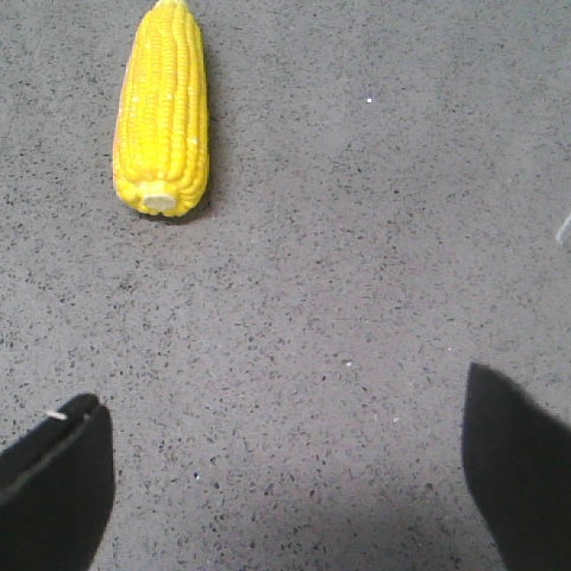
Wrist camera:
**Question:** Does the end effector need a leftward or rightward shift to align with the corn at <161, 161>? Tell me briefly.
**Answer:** To reach the corn at <161, 161>, the hand has to go left.

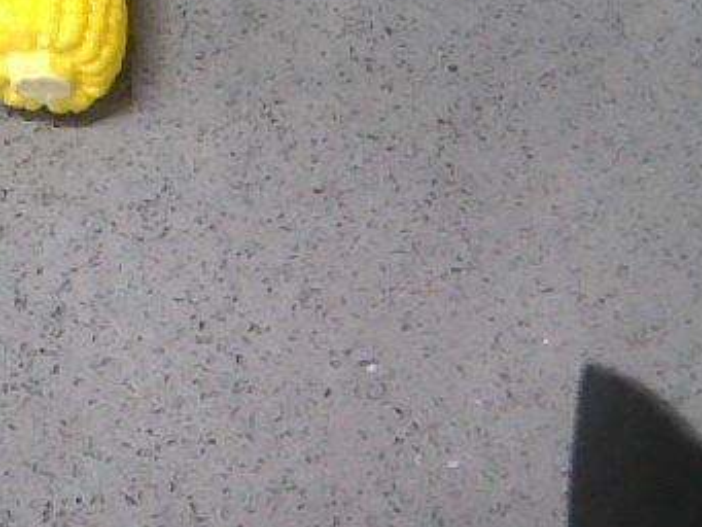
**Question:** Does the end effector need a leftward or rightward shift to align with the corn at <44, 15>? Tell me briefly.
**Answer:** To reach the corn at <44, 15>, the hand has to go left.

